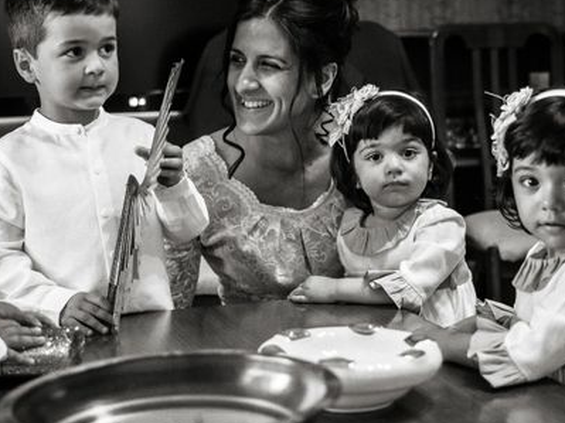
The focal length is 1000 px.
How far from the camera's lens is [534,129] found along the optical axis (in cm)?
141

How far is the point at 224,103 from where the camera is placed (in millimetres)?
2172

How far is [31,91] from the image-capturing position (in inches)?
150

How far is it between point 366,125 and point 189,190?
1.12ft

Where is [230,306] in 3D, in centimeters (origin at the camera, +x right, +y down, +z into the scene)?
(-9, 16, 167)

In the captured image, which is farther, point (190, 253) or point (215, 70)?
point (215, 70)

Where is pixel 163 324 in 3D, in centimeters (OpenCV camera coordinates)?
(-18, 18, 154)

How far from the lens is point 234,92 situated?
6.66 ft

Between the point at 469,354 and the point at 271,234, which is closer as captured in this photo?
the point at 469,354

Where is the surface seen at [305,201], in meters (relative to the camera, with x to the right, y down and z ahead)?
(0.05, -0.02, 2.12)

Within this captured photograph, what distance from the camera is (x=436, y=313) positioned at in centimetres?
179

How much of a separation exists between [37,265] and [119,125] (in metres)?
0.32

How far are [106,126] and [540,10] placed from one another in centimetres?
276

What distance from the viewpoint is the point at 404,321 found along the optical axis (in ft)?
5.08

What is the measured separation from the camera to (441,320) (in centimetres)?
178

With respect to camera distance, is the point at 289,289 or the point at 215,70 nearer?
the point at 289,289

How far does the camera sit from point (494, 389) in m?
1.20

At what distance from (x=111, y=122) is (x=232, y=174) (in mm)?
349

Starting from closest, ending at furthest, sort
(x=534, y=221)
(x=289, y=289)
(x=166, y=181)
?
(x=534, y=221) < (x=166, y=181) < (x=289, y=289)

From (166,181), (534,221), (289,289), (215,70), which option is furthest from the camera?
(215,70)

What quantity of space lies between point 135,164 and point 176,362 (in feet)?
3.16

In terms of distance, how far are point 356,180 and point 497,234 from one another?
136cm

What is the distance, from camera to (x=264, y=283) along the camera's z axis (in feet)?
6.74
